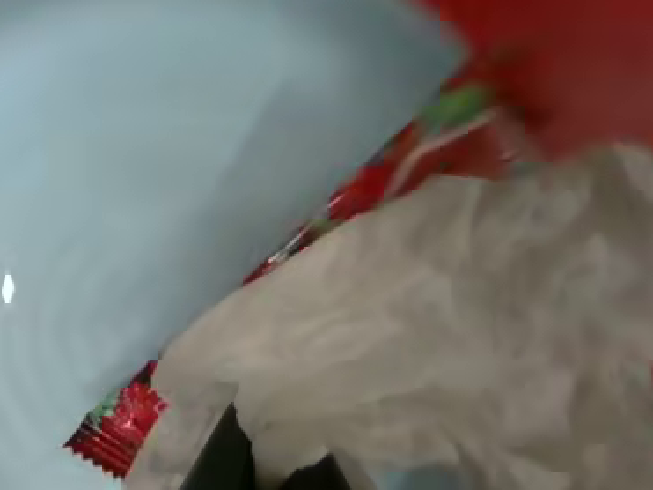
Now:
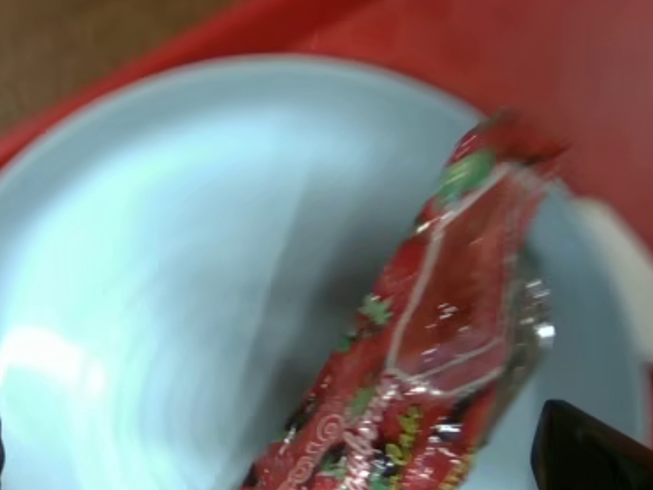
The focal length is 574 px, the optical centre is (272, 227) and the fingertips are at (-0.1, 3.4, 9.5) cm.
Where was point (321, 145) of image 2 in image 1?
[298, 56]
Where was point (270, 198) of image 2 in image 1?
[228, 102]
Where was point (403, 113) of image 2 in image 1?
[393, 42]
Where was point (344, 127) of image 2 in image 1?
[330, 40]
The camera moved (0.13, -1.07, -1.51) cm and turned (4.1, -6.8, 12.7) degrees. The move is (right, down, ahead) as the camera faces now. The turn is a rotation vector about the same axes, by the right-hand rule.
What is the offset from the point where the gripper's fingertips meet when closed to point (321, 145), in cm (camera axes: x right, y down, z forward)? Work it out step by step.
In image 1: (298, 56)
Lens distortion: small
With the camera's turn undone = (298, 56) rotated by (-4.1, 6.8, -12.7) degrees = (332, 89)
Parallax in y = 89 - 145 = -56 px
Pixels from centre = 89 - 227 = -138 px
Depth = (focal length * move down - pixels from centre * move ahead) / parallax = (574 * (-1.07) - (-138) * (-1.51)) / (-56) = (-614.18 - 208.38) / (-56) = -822.56 / (-56) = 14.7 cm
Right of the camera = (x - centre x) * depth / focal length = (321 - 272) * 14.7 / 574 = 1.3 cm
Down from the camera = (y - centre y) * depth / focal length = (145 - 227) * 14.7 / 574 = -2.1 cm
Offset = (right, down, depth) - fingertips = (1.3, -2.1, 14.7) - (-0.1, 3.4, 9.5) = (1.4, -5.5, 5.2) cm
Between the fingers? no
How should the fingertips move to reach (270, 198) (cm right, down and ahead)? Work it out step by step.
In image 1: (228, 102)
Lens distortion: small
With the camera's turn undone = (228, 102) rotated by (-4.1, 6.8, -12.7) degrees = (274, 150)
Parallax in y = 150 - 198 = -48 px
Pixels from centre = 150 - 227 = -77 px
Depth = (focal length * move down - pixels from centre * move ahead) / parallax = (574 * (-1.07) - (-77) * (-1.51)) / (-48) = (-614.18 - 116.27) / (-48) = -730.45 / (-48) = 15.2 cm
Right of the camera = (x - centre x) * depth / focal length = (270 - 272) * 15.2 / 574 = -0.1 cm
Down from the camera = (y - centre y) * depth / focal length = (198 - 227) * 15.2 / 574 = -0.8 cm
Offset = (right, down, depth) - fingertips = (-0.1, -0.8, 15.2) - (-0.1, 3.4, 9.5) = (0.0, -4.2, 5.7) cm
Between the fingers? no
